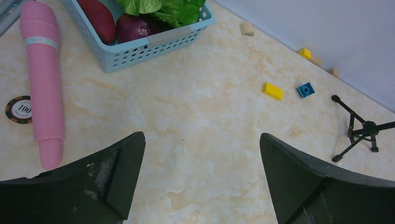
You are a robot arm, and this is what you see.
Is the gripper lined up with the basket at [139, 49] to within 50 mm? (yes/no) No
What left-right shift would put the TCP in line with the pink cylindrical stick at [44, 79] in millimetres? Left 207 mm
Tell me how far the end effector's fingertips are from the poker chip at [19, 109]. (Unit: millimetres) ~271 mm
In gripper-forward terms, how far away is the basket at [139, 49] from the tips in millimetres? ~191 mm
